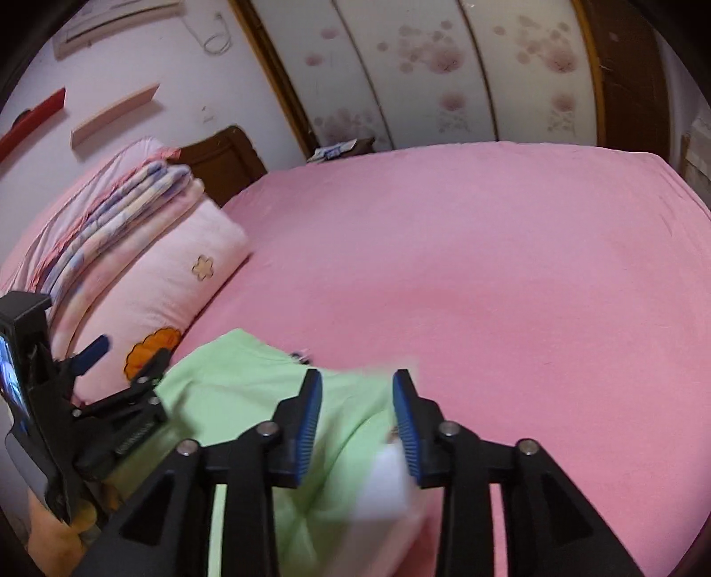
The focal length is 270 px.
Prompt: Camera-to-surface at <502, 466> range? In centimeters, please. Round it. Leave out the unit.
Response: 6

Prompt: How far from the camera would you say the surface at <339, 148> is? In centimeters, please. Round it. Leave out the unit.
Response: 144

Prompt: Is the pink bed sheet seen at <511, 275> nearer to the camera than the dark wooden headboard seen at <222, 164>, or the other way round?
Response: pink bed sheet

Prompt: Is the surface at <549, 229> further away from the camera than the surface at <280, 415>?
Response: Yes

Prompt: If you measured from the camera, would the surface at <332, 91> or the surface at <523, 171> be closer?
Response: surface at <523, 171>

Prompt: What's the camera depth reading for the surface at <264, 138>? In centimeters, please. Round it. Leave out the unit.
Response: 148

Prompt: distance from the dark wooden headboard seen at <222, 164> to the pink bed sheet seen at <511, 275>? In centimeters, please. Round it. Leave out the unit.
Response: 139

